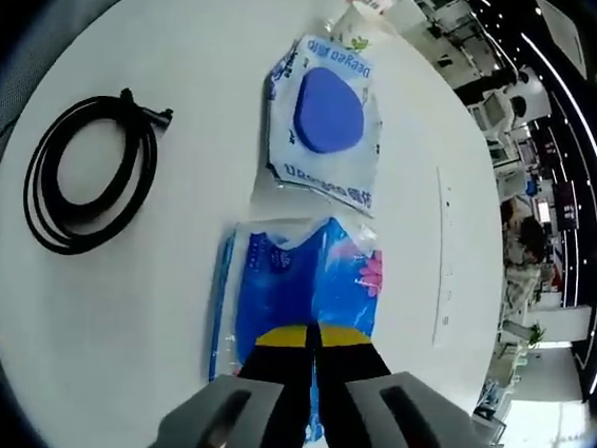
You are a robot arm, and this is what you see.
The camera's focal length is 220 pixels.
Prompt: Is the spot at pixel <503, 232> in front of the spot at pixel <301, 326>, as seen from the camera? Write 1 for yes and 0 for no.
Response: 0

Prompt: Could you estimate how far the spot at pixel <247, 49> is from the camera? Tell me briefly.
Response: 17.9 cm, roughly.

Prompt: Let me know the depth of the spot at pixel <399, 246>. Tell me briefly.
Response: Estimated at 23.7 cm.

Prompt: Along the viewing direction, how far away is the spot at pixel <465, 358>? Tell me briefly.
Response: About 32.8 cm from the camera.

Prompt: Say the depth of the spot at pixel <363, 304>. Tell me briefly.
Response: Looks like 12.8 cm.

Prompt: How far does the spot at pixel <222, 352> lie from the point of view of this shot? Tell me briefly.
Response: I'd estimate 12.9 cm.

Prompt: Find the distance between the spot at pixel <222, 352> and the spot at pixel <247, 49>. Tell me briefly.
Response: My estimate is 27.8 cm.

